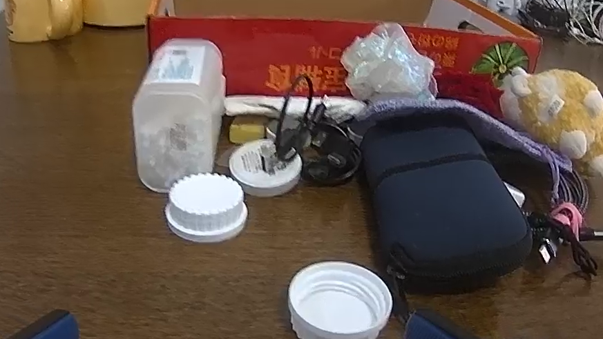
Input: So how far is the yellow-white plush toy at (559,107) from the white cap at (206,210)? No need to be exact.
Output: 9in
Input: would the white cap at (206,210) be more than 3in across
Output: no
